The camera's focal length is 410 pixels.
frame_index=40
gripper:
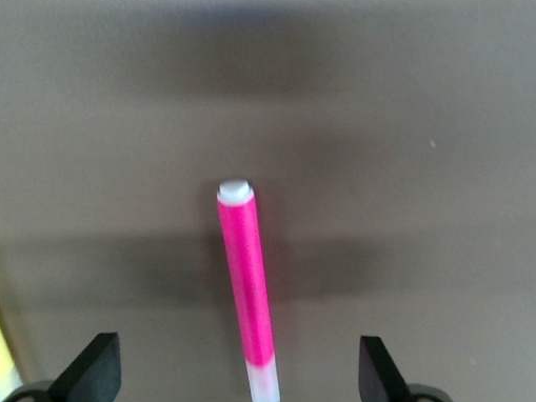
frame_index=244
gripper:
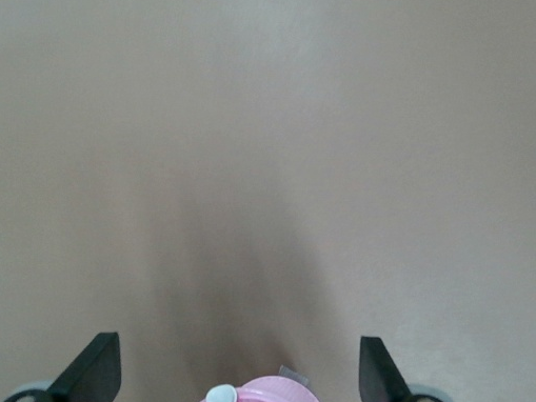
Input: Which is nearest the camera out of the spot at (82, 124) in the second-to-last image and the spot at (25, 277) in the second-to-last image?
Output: The spot at (82, 124) in the second-to-last image.
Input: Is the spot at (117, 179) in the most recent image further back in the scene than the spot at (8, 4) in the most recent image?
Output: Nope.
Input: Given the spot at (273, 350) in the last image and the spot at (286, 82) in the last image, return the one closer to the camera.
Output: The spot at (273, 350) in the last image.
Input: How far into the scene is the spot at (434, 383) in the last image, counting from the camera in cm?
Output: 28.8cm.
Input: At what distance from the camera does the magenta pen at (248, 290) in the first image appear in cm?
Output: 18.8cm.
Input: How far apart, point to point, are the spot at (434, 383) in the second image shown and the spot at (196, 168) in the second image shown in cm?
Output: 25.5cm.
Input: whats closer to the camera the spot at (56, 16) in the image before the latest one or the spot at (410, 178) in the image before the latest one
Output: The spot at (56, 16) in the image before the latest one.
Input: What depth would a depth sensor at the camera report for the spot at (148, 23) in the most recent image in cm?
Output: 42.7cm.
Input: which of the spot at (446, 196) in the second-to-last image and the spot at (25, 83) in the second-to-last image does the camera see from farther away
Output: The spot at (446, 196) in the second-to-last image.
